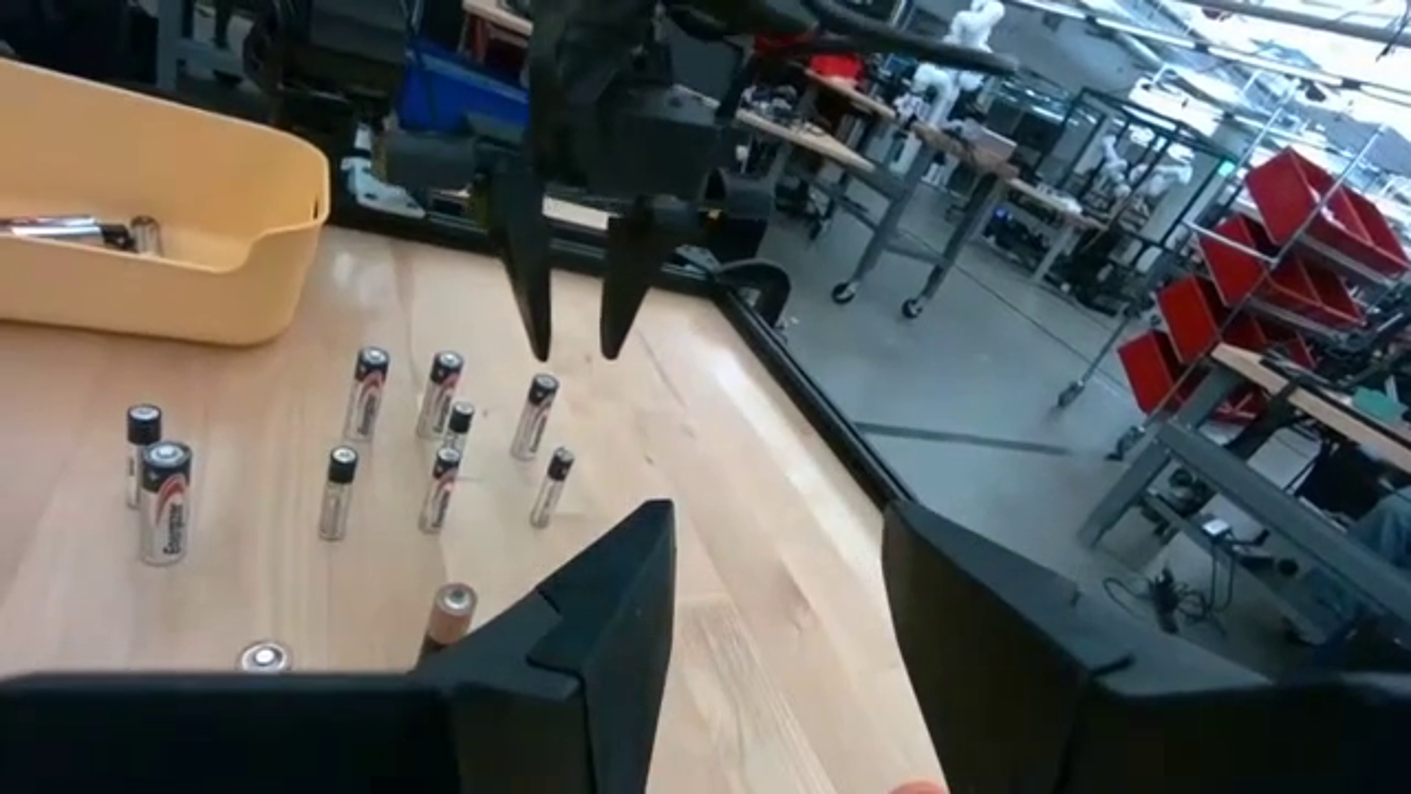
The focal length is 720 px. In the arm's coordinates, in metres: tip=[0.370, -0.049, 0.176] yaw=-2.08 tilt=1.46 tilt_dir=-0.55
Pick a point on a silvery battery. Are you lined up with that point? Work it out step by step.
Silvery battery: pixel (448, 365)
Going straight down, the gripper lands: below the image
Error right in the image ≈ -0.101 m
Error up in the image ≈ 0.218 m
Image right, in the arm's axes = (cos(yaw), sin(yaw)) = (cos(-2.08), sin(-2.08)) = (-0.487, -0.873)
Image up, in the arm's axes = (-sin(yaw), cos(yaw)) = (0.873, -0.487)
Move = error right × image right + error up × image up = -0.101 × (-0.487, -0.873) + 0.218 × (0.873, -0.487) = (0.240, -0.018) m
Target = tip + move = (0.370, -0.049) + (0.240, -0.018) = (0.610, -0.067) m
Distance to move = √(0.240² + (-0.018)²) = 0.241 m
Lined up (within 0.02 m)? 0.241 ≥ 0.02, so no
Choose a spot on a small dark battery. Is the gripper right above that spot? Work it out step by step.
Small dark battery: pixel (375, 362)
Going straight down, the gripper lands: below the image
Error right in the image ≈ -0.128 m
Error up in the image ≈ 0.201 m
Image right, in the arm's axes = (cos(yaw), sin(yaw)) = (cos(-2.08), sin(-2.08)) = (-0.487, -0.873)
Image up, in the arm's axes = (-sin(yaw), cos(yaw)) = (0.873, -0.487)
Move = error right × image right + error up × image up = -0.128 × (-0.487, -0.873) + 0.201 × (0.873, -0.487) = (0.238, 0.014) m
Target = tip + move = (0.370, -0.049) + (0.238, 0.014) = (0.608, -0.035) m
Distance to move = √(0.238² + 0.014²) = 0.238 m
Lined up (within 0.02 m)? 0.238 ≥ 0.02, so no
